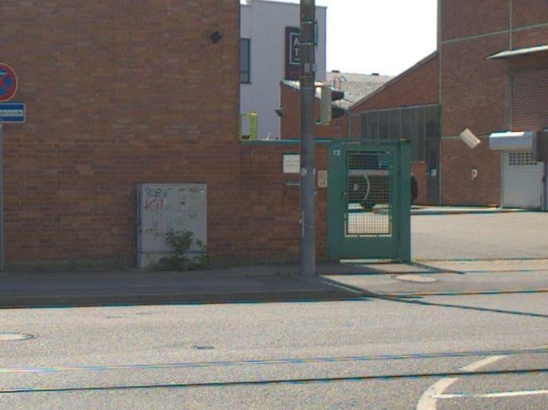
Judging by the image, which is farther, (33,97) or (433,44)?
(433,44)

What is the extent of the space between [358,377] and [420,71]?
37.7m

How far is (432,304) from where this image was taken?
18485 mm

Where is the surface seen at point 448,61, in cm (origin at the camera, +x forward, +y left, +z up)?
(4581, -577, 456)

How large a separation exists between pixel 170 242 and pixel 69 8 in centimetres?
412

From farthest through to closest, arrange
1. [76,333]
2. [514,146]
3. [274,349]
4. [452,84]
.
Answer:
[452,84] > [514,146] > [76,333] > [274,349]

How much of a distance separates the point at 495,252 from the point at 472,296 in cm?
652

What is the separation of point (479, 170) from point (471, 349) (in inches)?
1284

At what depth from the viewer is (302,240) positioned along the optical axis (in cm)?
2379

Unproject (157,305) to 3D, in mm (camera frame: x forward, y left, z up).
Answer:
(18245, 1584, -1311)

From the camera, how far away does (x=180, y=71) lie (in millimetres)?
22879

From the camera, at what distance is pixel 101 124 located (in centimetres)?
2242

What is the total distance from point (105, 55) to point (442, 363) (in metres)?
12.5

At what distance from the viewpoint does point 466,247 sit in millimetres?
27322

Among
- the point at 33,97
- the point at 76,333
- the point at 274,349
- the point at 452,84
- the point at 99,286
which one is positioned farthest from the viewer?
the point at 452,84

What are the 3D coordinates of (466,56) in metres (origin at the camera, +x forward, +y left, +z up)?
(44.83, -6.23, 4.62)

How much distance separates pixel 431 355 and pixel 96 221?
11610 millimetres

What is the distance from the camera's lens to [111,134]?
22485 mm

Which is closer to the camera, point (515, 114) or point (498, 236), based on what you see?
point (498, 236)

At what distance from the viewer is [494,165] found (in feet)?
143

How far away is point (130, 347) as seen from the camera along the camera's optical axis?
1268 centimetres

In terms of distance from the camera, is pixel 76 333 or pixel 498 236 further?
pixel 498 236

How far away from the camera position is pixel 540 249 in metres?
27.3
